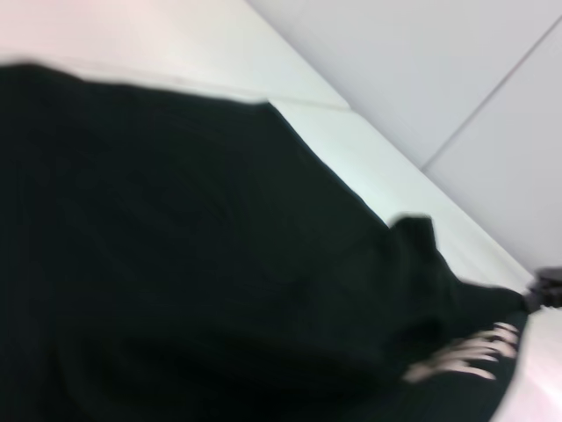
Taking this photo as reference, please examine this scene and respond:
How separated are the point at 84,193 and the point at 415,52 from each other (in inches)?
29.42

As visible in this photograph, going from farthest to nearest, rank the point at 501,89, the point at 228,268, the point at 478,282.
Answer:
1. the point at 501,89
2. the point at 478,282
3. the point at 228,268

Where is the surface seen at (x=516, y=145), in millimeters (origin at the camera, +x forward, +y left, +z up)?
(887, -397, 113)

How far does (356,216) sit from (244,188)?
15.0cm

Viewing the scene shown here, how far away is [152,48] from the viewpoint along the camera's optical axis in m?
0.618

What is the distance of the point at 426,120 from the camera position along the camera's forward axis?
3.133 ft

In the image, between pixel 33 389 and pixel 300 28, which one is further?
pixel 300 28

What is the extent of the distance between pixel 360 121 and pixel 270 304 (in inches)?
25.42

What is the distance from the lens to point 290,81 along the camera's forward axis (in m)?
0.877

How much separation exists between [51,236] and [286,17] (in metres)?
0.861

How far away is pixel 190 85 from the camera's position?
2.001 feet

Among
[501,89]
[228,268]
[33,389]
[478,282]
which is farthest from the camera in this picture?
[501,89]

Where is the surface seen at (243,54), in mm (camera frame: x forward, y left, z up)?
(822, 48, 244)

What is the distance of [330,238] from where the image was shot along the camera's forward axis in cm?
50.3

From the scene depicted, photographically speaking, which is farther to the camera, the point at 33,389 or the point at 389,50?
the point at 389,50

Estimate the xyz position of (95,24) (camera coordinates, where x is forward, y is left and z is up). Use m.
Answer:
(0.573, 0.190, 0.202)

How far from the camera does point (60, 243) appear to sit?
315 millimetres

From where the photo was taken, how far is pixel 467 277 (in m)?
0.690

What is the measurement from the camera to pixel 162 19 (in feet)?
2.339

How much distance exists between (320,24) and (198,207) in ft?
2.360

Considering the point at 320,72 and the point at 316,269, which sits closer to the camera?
the point at 316,269

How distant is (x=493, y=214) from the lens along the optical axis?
3.024 feet

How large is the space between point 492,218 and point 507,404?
1.597 ft
